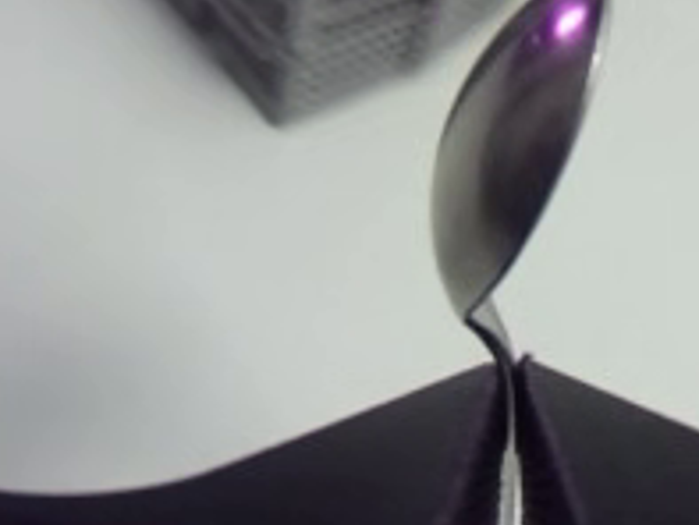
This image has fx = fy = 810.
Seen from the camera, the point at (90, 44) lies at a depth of 0.322 metres.
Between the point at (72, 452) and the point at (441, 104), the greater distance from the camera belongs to the point at (441, 104).
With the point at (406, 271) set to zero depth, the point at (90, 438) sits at -0.048 metres.
